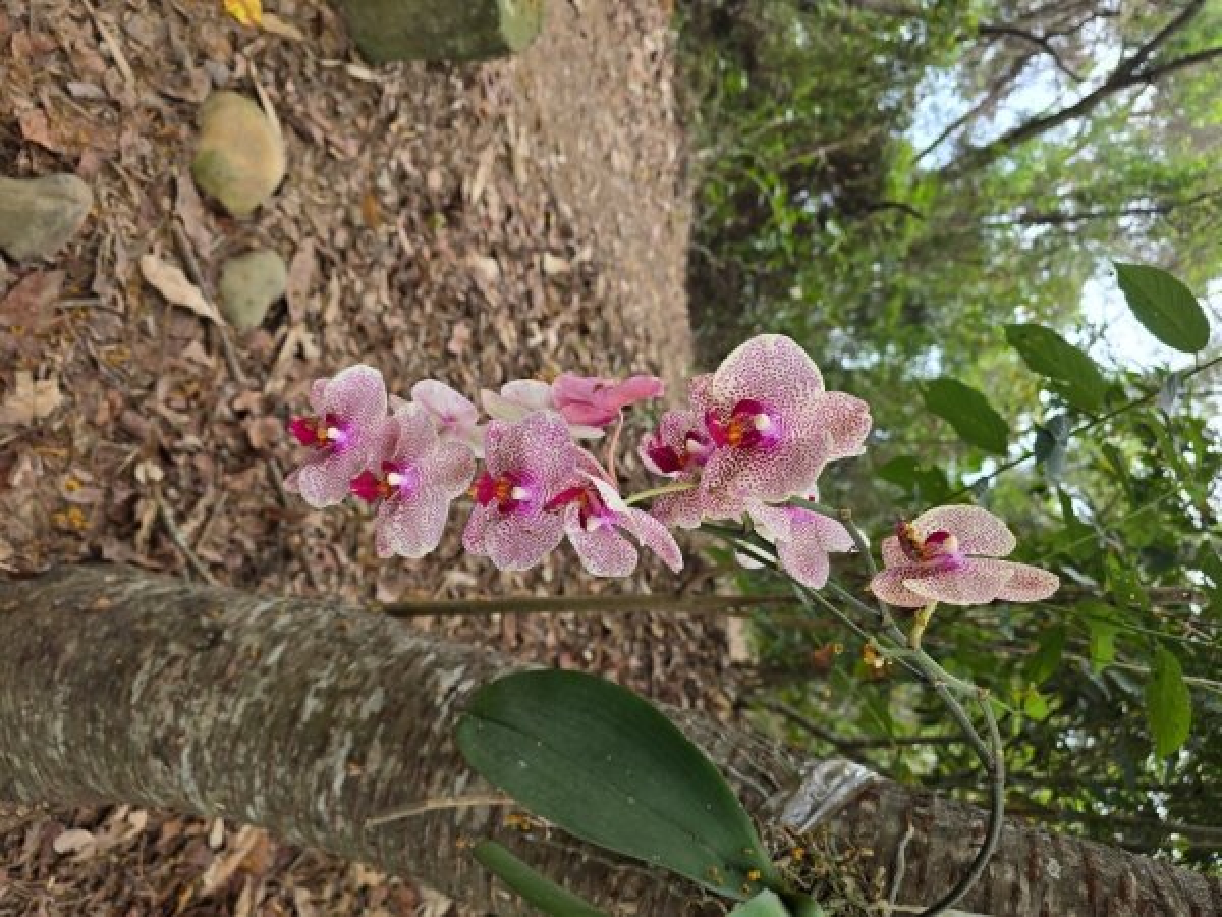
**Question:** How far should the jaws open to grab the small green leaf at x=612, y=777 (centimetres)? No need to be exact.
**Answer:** around 7 centimetres

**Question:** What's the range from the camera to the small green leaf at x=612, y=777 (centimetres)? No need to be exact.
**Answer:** around 80 centimetres

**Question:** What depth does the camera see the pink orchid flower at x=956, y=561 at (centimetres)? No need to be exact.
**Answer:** around 74 centimetres

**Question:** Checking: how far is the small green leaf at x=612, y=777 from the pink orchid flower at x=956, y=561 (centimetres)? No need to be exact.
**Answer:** around 20 centimetres

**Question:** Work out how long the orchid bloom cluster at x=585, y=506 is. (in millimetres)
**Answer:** around 355 millimetres

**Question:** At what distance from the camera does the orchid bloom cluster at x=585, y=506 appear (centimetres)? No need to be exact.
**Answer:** around 74 centimetres

